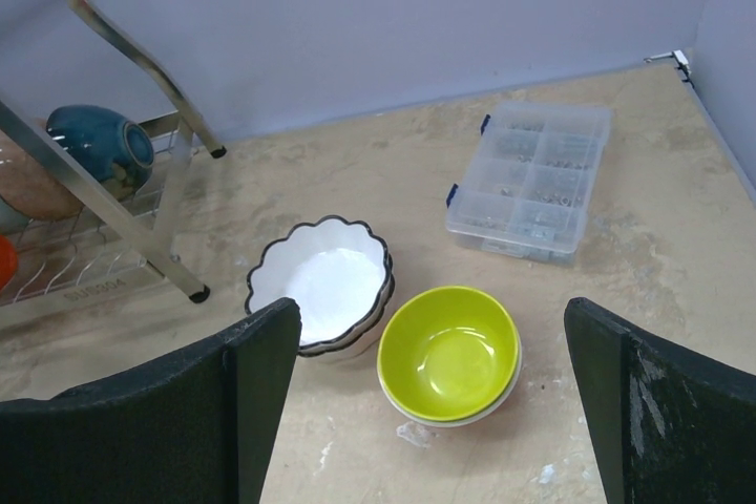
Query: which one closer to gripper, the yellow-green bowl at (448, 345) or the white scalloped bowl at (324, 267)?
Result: yellow-green bowl
